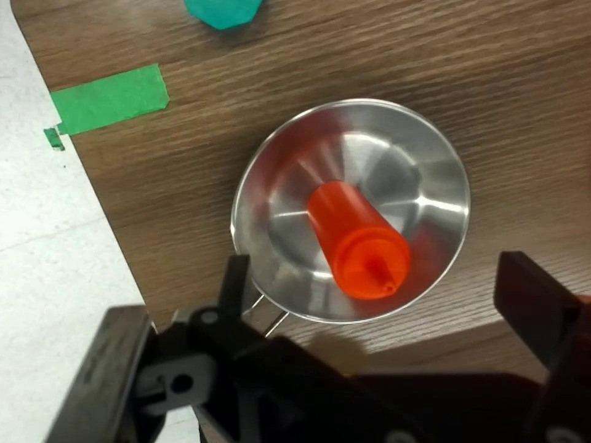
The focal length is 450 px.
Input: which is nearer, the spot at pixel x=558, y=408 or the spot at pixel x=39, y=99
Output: The spot at pixel x=558, y=408.
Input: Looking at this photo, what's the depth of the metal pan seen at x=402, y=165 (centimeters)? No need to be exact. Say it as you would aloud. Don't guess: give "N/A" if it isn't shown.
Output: Twenty-six centimetres.
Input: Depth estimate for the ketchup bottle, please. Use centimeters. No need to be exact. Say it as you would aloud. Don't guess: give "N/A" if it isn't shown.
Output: Eighteen centimetres.
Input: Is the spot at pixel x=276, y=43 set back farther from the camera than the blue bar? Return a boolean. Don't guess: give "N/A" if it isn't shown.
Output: N/A
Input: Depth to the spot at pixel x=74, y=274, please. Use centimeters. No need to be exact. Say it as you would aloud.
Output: One hundred four centimetres.
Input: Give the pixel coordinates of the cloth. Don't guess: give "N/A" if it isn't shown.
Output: N/A
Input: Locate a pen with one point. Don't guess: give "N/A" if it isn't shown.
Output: N/A
